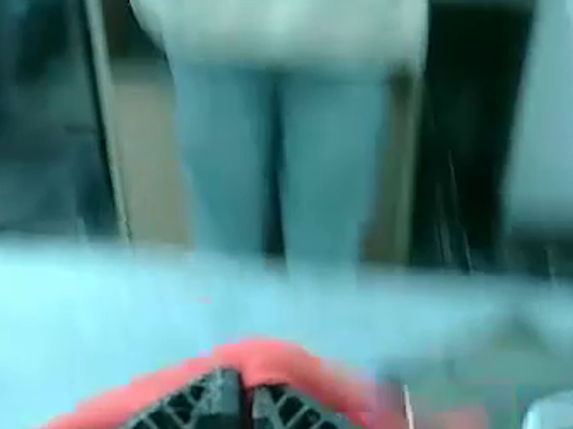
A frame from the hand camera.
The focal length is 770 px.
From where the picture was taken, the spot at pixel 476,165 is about 2.229 meters away.
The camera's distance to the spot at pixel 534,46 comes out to 1.986 meters.
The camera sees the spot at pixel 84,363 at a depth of 0.565 meters.
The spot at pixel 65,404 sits 0.530 meters from the camera.
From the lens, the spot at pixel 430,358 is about 0.572 meters away.
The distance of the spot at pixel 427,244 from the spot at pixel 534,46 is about 0.589 meters.
